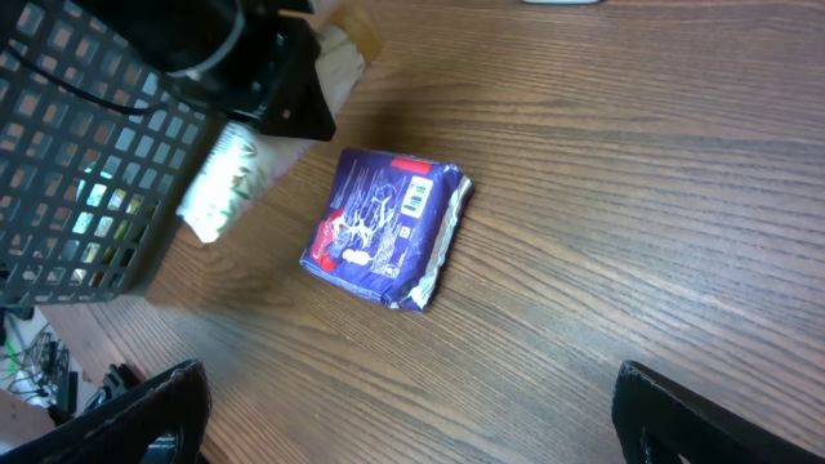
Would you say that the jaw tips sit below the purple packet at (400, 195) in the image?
yes
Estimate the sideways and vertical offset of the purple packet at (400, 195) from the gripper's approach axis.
left: 0.9 centimeters / down: 5.0 centimeters
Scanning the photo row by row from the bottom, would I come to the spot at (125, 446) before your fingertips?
yes
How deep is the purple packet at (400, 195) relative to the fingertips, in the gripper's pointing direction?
about 26.4 centimeters
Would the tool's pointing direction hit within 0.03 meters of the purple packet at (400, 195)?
no
